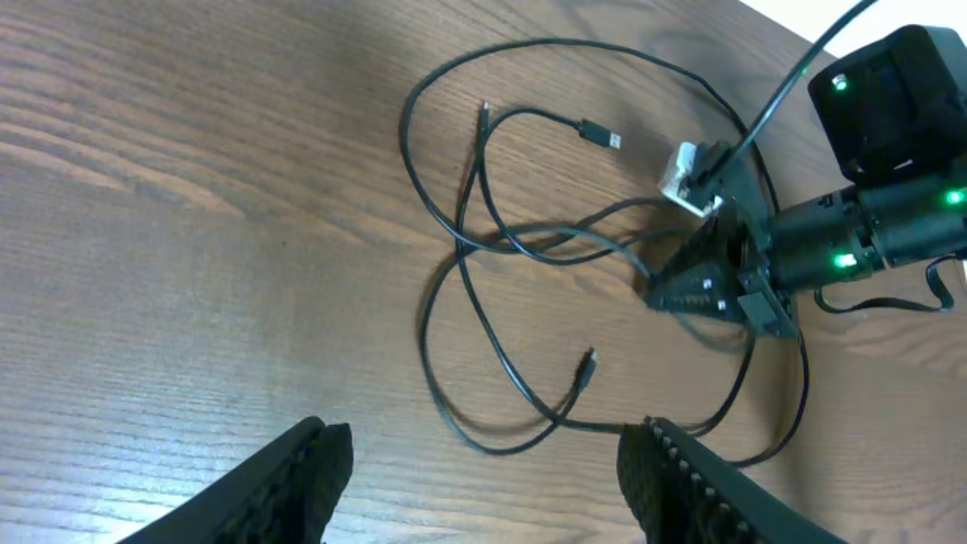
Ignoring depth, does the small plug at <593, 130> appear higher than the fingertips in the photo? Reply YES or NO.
YES
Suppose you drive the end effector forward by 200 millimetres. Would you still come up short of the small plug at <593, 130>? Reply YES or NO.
YES
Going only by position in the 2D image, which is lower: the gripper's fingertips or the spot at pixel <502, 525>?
the spot at pixel <502, 525>
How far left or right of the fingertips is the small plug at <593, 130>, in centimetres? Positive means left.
-8.9
